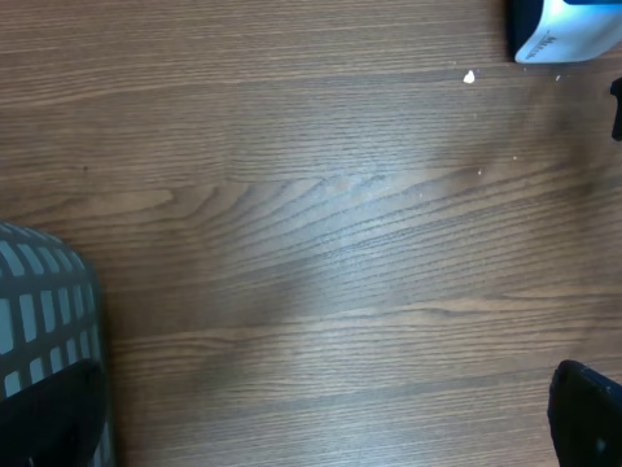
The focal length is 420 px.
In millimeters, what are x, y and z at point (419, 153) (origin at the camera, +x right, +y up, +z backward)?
(99, 73, -384)

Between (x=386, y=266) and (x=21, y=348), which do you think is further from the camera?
(x=386, y=266)

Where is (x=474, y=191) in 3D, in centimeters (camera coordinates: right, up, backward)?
(15.2, 3.9, -38.7)

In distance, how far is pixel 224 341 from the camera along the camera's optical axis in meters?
0.368

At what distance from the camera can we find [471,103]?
0.388 m

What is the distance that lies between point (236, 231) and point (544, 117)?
1.013 ft

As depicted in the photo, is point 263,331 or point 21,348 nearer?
point 21,348

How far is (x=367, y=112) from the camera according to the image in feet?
1.250

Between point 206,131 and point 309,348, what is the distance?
211mm

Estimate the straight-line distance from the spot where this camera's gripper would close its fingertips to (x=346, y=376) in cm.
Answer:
29.7

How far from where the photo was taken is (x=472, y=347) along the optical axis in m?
0.384

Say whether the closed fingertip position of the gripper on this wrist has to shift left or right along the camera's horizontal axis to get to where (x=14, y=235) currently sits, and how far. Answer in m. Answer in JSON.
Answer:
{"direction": "left", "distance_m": 0.171}

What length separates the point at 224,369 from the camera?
368 millimetres

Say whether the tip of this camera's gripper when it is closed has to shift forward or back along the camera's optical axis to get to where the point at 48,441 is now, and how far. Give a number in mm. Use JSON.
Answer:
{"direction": "back", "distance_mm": 20}

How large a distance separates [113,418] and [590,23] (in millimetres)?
514

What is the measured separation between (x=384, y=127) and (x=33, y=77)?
1.004 ft

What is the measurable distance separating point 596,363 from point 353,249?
262 millimetres

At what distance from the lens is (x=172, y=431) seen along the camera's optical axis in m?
0.364

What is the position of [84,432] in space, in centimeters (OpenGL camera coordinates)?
(-4.6, -4.0, -8.5)

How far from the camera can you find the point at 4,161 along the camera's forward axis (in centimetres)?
35.8

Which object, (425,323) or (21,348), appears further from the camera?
(425,323)

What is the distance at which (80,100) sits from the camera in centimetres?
36.3

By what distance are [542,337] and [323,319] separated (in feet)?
0.687

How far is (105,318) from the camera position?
14.24 inches

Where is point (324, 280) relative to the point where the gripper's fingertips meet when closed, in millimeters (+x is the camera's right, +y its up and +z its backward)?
(11, -8, -280)
